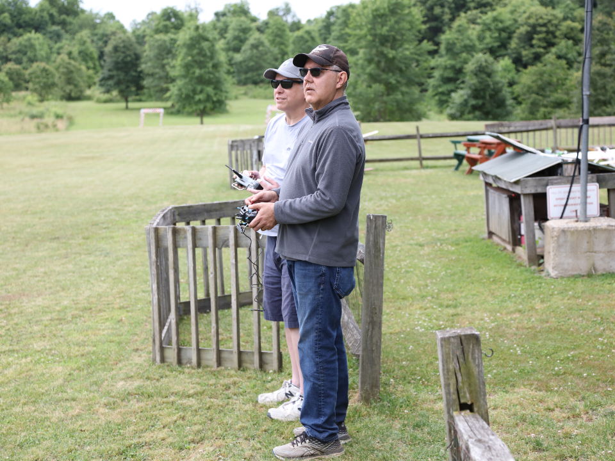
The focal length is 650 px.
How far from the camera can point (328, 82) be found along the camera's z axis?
3.45 metres

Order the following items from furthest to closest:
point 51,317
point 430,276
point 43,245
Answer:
point 43,245
point 430,276
point 51,317

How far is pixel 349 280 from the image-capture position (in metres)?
3.57

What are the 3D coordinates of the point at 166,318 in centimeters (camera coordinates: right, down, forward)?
(-127, 80, 584)

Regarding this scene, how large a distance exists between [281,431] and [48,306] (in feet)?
13.5

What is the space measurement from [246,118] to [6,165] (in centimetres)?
3734

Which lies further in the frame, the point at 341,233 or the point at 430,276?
the point at 430,276

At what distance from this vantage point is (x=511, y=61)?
78.4 m

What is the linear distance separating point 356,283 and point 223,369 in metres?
1.37

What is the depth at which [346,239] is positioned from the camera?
3471mm

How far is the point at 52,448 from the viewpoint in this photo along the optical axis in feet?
12.9

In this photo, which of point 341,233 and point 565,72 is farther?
point 565,72

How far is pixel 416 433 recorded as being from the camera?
396 cm

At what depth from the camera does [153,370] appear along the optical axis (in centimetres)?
518

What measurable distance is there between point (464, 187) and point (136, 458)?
13204 mm

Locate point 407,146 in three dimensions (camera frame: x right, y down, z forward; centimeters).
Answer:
(455, -382, 2947)

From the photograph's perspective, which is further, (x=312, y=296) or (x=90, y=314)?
(x=90, y=314)

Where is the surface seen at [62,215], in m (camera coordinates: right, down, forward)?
(-5.06, -0.31, 13.34)

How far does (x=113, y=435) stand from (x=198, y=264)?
16.7ft

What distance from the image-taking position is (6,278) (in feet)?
27.6

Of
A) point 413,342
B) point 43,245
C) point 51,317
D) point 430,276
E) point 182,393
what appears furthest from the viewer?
point 43,245

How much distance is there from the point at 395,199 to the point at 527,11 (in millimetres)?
73887

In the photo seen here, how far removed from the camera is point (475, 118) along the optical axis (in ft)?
200
